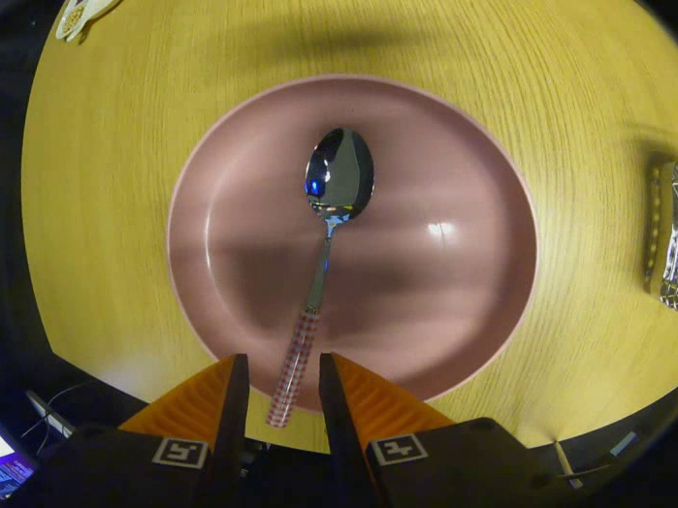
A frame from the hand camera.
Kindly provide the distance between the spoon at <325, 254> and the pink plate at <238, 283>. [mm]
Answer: I get 64 millimeters.
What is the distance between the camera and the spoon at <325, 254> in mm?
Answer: Maybe 176 millimeters.
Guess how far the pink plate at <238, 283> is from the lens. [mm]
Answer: Around 195 millimeters.
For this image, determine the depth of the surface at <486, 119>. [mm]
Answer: 153 millimeters.
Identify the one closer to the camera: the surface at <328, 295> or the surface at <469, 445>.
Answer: The surface at <469, 445> is the nearer one.
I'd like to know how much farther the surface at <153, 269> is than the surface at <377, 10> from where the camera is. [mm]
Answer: My estimate is 77 millimeters.
